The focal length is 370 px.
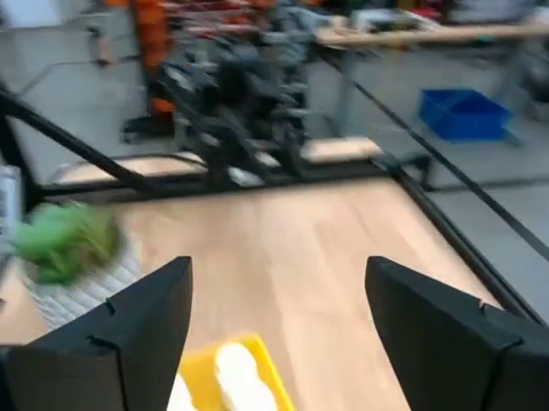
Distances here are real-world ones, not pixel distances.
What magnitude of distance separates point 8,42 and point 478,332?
5837mm

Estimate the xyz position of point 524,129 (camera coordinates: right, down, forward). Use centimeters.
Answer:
(181.1, -55.3, 285.4)

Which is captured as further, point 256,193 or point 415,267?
point 256,193

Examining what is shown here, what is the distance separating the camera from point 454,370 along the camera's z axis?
0.071m

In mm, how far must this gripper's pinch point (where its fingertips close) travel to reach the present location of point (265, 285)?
443

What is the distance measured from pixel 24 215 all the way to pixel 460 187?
222.9cm

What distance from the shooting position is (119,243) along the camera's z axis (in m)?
0.427

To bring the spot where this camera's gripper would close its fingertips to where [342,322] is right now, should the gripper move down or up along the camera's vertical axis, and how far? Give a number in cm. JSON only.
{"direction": "down", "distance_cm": 13.5}

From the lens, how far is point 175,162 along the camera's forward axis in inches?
31.92

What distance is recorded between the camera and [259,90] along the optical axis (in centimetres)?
51.6

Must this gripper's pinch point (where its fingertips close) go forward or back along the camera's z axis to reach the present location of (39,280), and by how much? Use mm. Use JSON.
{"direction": "forward", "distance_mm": 271}

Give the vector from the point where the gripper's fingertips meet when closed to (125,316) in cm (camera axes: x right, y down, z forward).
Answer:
(-2.8, 0.1, -4.4)

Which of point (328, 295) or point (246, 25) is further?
point (246, 25)

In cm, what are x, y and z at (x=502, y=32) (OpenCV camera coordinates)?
(130.8, -99.9, 224.9)

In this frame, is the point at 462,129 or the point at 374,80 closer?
the point at 462,129

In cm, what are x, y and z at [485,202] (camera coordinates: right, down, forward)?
(114.7, -1.5, 212.3)

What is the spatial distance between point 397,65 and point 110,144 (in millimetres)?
3028

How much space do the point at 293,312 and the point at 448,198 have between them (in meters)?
1.926

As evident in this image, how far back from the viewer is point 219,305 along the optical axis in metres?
0.509

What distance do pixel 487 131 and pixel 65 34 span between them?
5.011 meters

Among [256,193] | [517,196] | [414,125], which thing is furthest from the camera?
[414,125]

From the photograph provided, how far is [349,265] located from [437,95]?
8.902 ft

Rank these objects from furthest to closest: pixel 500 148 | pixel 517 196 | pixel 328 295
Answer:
pixel 500 148 → pixel 517 196 → pixel 328 295

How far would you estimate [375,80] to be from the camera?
3.630 m

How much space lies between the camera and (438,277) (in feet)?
1.852

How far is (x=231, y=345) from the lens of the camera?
0.379m

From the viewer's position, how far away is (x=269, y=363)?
1.267ft
